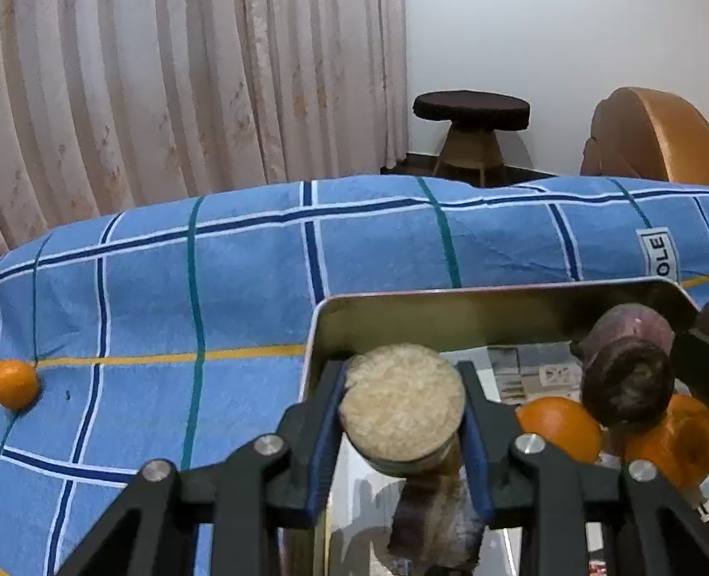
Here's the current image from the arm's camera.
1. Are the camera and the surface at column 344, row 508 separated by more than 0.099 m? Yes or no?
Yes
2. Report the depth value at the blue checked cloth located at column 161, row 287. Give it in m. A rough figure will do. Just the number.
0.22
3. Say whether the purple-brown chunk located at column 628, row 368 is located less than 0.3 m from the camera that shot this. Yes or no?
Yes
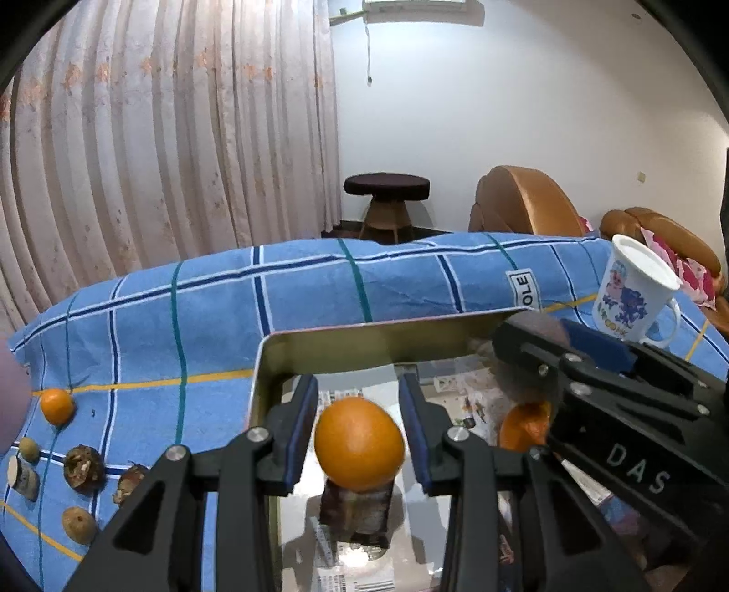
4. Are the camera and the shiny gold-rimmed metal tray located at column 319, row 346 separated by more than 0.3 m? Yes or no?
No
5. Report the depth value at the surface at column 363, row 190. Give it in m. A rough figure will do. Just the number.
1.72
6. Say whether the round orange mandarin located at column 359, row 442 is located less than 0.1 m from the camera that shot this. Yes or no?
Yes
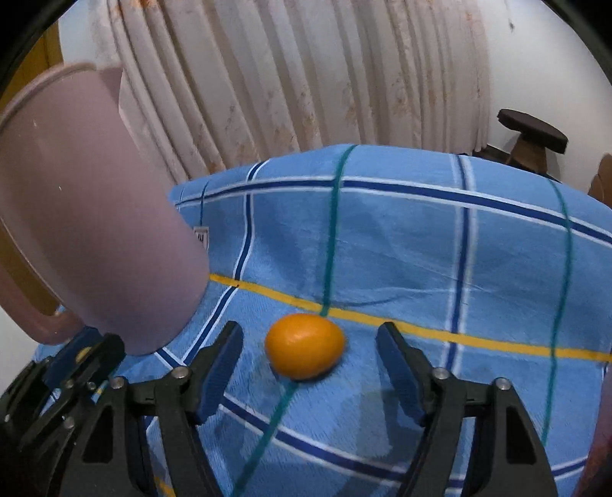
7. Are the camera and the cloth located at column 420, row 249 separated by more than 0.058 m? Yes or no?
Yes
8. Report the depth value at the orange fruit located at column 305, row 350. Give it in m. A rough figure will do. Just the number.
0.12
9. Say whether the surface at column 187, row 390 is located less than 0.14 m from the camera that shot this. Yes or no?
Yes
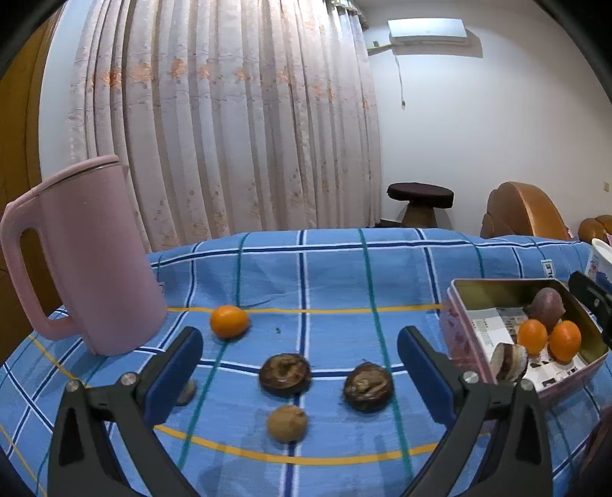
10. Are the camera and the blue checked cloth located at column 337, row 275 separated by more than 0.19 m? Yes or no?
Yes
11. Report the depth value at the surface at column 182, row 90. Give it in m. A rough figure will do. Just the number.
0.64
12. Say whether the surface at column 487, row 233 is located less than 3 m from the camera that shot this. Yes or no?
Yes
